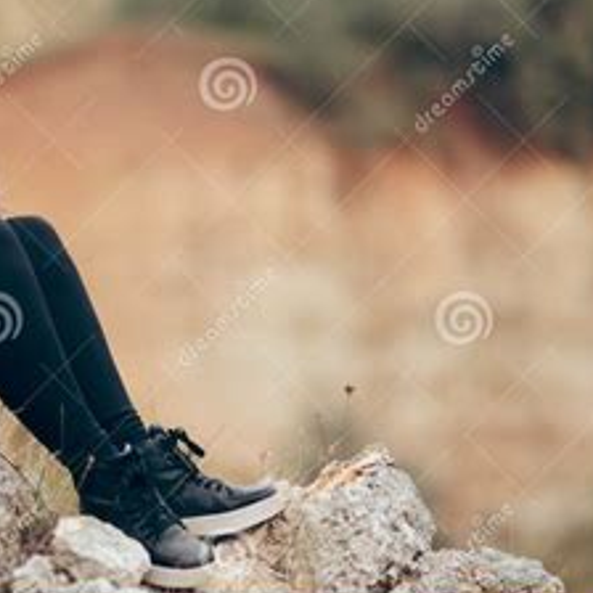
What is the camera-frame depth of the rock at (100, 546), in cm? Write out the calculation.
Opposite edges: (50, 542), (148, 558)
Real size across the line of sight ≈ 22.3 cm
Apparent size = √((148 - 50)² + (558 - 542)²) = 99 px
Focal length ≈ 2030 px
Depth = focal length × real size / apparent size = 2030 × 22.3 / 99 = 457.3 cm
